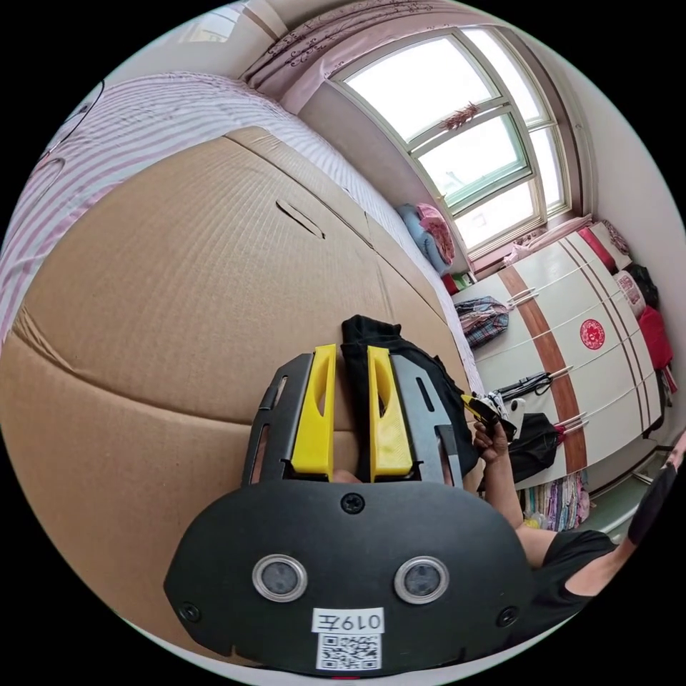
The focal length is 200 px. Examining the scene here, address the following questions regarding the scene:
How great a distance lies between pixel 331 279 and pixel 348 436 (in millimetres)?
353

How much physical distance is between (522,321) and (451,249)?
1846 millimetres

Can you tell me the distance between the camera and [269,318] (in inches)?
11.33

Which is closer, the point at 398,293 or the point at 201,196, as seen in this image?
the point at 201,196

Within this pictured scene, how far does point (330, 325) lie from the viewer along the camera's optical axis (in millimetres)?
388

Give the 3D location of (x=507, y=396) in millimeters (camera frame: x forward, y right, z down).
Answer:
(2558, 2625, 759)

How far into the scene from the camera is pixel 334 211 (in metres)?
0.70

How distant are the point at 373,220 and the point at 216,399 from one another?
127.7 centimetres

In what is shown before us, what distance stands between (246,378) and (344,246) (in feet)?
1.79

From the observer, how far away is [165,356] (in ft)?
0.55

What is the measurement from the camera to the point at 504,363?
2.84 metres

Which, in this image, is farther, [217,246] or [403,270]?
[403,270]

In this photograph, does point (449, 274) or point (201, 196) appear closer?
point (201, 196)

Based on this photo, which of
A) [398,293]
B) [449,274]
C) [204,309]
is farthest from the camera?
[449,274]

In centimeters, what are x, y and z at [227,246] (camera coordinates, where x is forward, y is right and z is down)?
(27.3, -19.5, -16.9)

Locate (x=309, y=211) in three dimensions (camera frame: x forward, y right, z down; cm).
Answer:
(53.8, -11.3, -43.0)

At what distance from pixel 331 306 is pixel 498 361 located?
146.89 inches

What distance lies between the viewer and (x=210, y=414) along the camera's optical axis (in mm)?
179

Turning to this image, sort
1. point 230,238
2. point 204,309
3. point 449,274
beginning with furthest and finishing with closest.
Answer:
point 449,274
point 230,238
point 204,309

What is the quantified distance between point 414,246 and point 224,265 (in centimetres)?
240.5

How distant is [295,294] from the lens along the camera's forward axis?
35.1cm

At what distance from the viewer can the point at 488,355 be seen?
3.09 meters

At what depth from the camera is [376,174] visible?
217.0 centimetres
